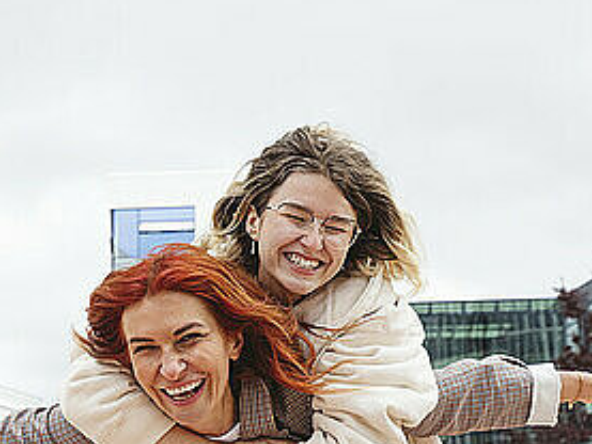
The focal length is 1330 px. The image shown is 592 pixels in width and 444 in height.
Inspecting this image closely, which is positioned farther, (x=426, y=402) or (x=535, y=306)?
(x=535, y=306)

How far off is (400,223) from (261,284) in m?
0.40

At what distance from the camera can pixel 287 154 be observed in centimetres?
335

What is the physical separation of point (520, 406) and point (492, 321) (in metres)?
58.9

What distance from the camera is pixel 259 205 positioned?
131 inches

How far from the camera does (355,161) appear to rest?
3331 millimetres

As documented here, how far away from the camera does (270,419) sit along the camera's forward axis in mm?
3015

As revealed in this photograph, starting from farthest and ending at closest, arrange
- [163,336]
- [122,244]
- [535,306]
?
[535,306], [122,244], [163,336]

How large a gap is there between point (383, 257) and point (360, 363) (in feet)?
1.59

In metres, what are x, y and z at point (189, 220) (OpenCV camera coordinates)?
(-3.35, -0.03, 41.75)

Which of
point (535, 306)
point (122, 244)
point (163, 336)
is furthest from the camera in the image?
point (535, 306)

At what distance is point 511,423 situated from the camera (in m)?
2.96

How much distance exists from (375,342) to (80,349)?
0.69 m

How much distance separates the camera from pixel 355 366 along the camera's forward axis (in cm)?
294

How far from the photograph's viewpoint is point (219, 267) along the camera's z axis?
296 cm

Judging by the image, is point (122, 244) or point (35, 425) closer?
point (35, 425)

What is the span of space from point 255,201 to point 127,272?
531mm

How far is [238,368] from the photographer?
3.03 metres

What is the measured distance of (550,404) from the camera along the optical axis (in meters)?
2.98

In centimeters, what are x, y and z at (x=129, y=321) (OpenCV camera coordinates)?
(-36, 21, 287)

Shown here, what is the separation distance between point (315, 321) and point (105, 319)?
1.73ft

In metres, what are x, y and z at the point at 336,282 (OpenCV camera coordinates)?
(0.10, 0.15, 3.29)
